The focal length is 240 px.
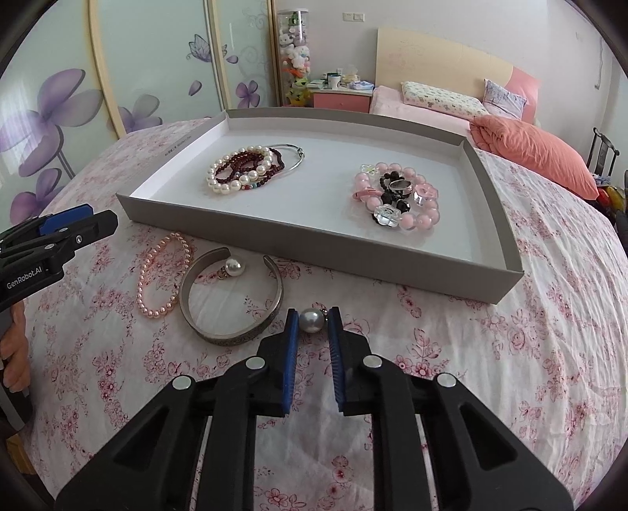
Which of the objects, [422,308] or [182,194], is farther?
[182,194]

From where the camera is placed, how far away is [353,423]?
0.093 m

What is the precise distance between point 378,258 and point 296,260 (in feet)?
0.177

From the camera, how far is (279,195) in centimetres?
19.8

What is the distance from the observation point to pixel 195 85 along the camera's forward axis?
0.992m

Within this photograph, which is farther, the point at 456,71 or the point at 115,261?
the point at 456,71

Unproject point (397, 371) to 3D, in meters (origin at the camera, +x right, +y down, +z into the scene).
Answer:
(0.028, 0.038, 0.070)

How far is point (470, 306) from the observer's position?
128 mm

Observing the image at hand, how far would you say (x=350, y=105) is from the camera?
156.3 cm

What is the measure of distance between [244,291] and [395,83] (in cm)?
209.5

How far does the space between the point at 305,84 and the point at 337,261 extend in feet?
6.754

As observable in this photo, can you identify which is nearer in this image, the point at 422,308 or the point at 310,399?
the point at 310,399

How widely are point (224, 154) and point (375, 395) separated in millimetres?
282

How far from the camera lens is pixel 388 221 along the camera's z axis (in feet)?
0.534

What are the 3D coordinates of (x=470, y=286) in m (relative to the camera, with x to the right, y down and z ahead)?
(0.091, 0.018, 0.118)

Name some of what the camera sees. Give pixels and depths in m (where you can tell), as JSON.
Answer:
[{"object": "grey tray", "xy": [314, 240], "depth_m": 0.129}, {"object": "pink pearl bracelet", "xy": [151, 287]}, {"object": "silver cuff bangle", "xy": [204, 330]}]

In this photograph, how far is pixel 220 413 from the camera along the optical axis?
5.3cm

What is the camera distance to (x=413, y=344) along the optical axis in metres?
0.117
